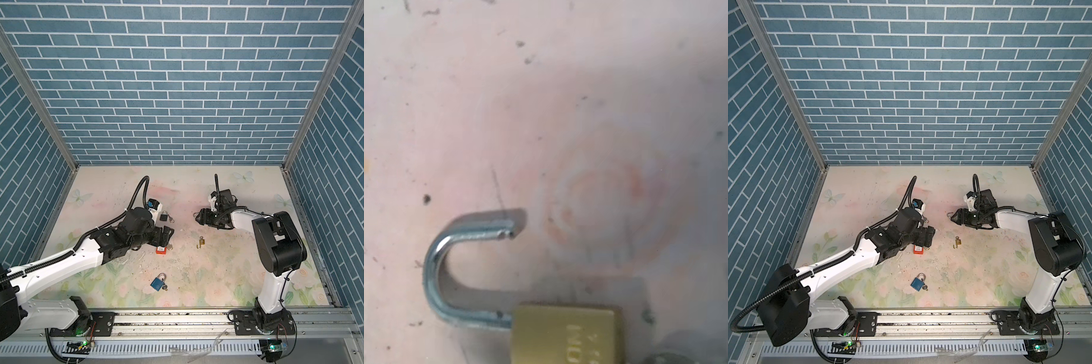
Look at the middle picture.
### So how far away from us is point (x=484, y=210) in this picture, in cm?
11.7 cm

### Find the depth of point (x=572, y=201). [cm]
10.7 cm

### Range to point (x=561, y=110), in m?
0.111 m

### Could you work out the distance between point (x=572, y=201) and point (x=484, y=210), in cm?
2.7 cm

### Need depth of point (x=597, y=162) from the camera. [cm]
10.5 cm

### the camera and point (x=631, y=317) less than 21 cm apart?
yes

